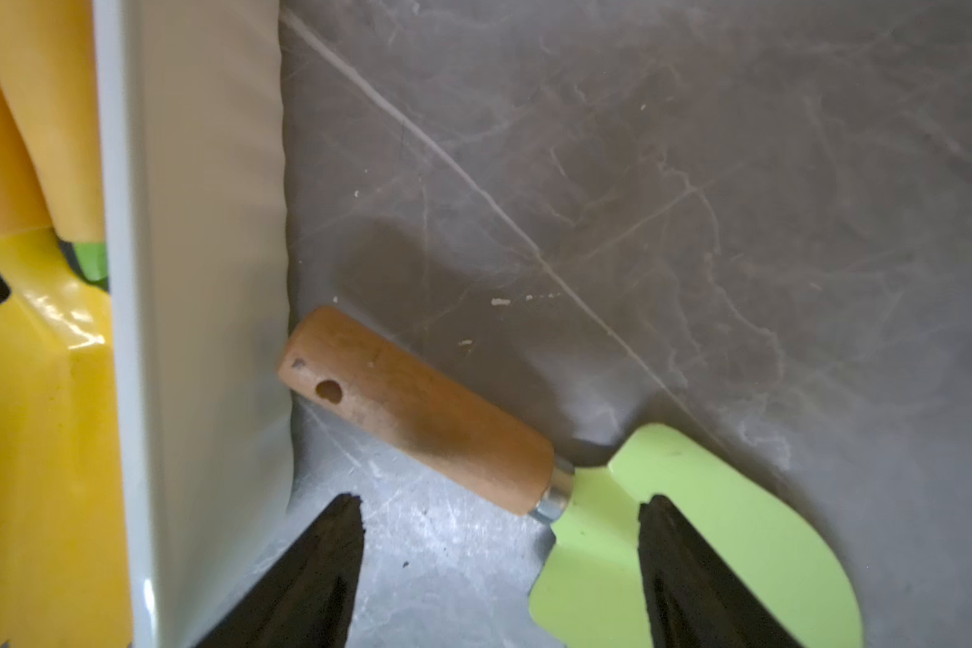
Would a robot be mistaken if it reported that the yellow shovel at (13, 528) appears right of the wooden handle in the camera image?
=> Yes
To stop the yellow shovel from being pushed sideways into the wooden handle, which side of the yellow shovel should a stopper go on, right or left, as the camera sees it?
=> Right
